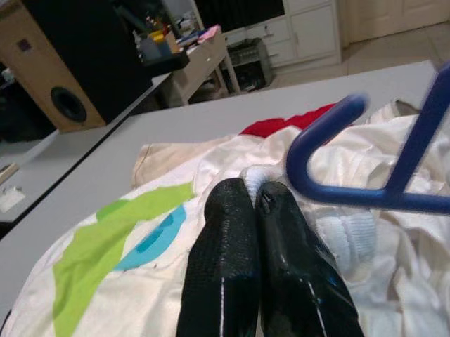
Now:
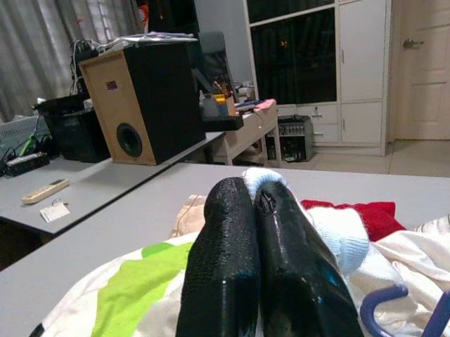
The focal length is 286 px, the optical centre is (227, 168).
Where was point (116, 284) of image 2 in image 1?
[71, 254]
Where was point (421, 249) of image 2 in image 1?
[370, 140]
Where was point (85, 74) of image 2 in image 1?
out of view
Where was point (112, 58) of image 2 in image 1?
[10, 10]
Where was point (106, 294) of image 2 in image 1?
[62, 266]
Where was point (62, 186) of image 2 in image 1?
[12, 171]
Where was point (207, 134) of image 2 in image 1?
[153, 79]
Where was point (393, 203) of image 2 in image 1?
hidden
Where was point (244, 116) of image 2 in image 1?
[188, 51]
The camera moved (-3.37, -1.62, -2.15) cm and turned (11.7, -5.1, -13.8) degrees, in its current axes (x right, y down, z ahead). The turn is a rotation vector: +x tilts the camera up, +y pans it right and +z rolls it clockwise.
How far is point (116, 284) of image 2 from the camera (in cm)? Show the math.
Match in image 1: (71, 254)
Lens distortion: small
With the camera's turn undone = (71, 254) rotated by (-11.7, 5.1, 13.8) degrees = (70, 277)
Disparity in x = 70 - 116 = -46 px
Pixels from centre = 70 - 227 = -157 px
Depth = (focal length * move right - pixels from centre * move ahead) / disparity = (286 * (-3.37) - (-157) * (-2.15)) / (-46) = (-963.82 - 337.55) / (-46) = -1301.37 / (-46) = 28.3 cm
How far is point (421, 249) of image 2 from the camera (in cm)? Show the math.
Match in image 1: (370, 140)
Lens distortion: small
With the camera's turn undone = (370, 140) rotated by (-11.7, 5.1, 13.8) degrees = (401, 239)
Disparity in x = 401 - 421 = -20 px
Pixels from centre = 401 - 227 = 174 px
Depth = (focal length * move right - pixels from centre * move ahead) / disparity = (286 * (-3.37) - 174 * (-2.15)) / (-20) = (-963.82 - (-374.1)) / (-20) = -589.72 / (-20) = 29.5 cm
